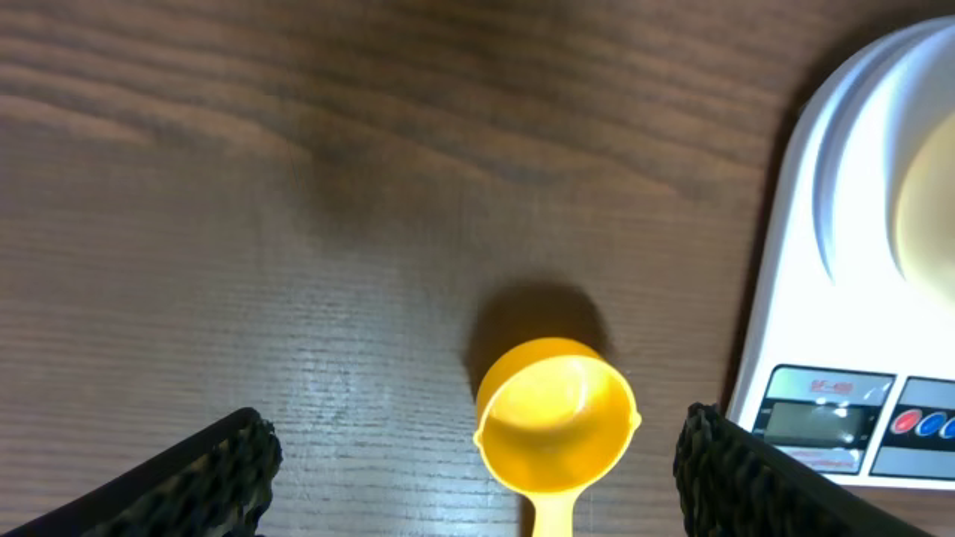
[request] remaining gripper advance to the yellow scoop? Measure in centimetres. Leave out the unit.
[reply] 9.5
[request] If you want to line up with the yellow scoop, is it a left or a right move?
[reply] right
